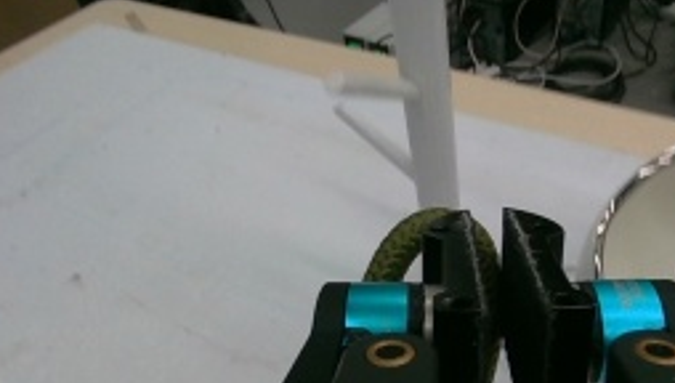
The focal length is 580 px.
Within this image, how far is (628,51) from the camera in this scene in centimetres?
156.4

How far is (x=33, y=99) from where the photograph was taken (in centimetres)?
57.3

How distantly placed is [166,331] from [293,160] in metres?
0.152

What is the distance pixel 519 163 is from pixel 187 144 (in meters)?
0.254

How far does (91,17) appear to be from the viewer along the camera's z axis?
72.9cm

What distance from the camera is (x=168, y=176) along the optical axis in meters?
0.445

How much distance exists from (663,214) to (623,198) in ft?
0.078

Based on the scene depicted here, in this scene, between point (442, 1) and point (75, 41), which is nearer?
point (442, 1)

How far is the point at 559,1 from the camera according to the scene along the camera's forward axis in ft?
5.186

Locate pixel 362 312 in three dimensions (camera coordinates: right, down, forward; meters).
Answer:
(0.004, 0.018, 0.084)

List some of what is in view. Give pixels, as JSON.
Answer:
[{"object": "olive-green cord", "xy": [418, 243]}]

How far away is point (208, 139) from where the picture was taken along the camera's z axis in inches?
18.54

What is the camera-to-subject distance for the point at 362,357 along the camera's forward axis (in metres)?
0.067

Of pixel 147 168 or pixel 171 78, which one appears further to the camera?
pixel 171 78

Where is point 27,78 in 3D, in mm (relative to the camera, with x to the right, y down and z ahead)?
(-288, -104, 605)

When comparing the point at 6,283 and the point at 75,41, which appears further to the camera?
the point at 75,41

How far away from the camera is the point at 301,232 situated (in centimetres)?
37.3

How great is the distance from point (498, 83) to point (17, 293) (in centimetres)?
37.5
